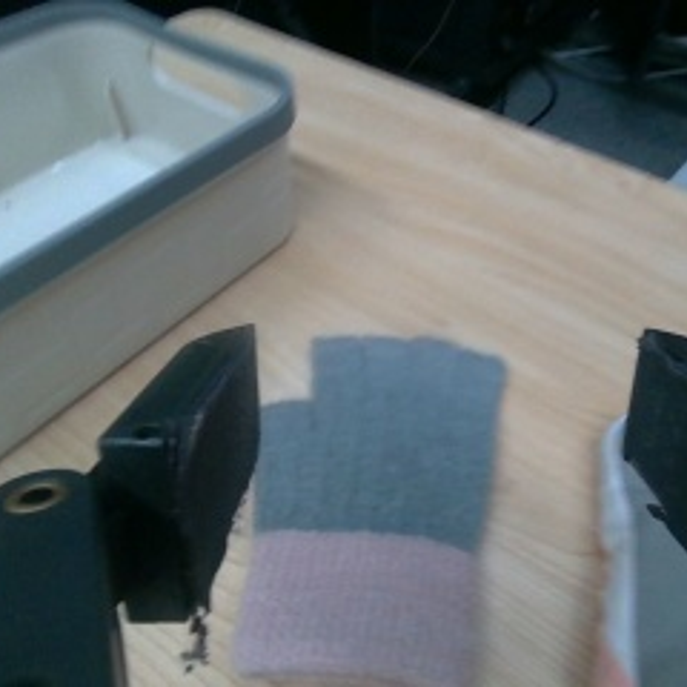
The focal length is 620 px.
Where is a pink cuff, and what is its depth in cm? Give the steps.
Location: (359, 608)
Edge pixels: (244, 601), (473, 613)
Apparent span = √((473 − 244)² + (613 − 601)²) = 229 px
Real span ≈ 8.2 cm
Depth = focal length × real span ÷ apparent span = 620 × 8.2 ÷ 229 = 22.2 cm
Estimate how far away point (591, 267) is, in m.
0.35
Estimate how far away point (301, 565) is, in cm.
22.8
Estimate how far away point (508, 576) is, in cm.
23.7
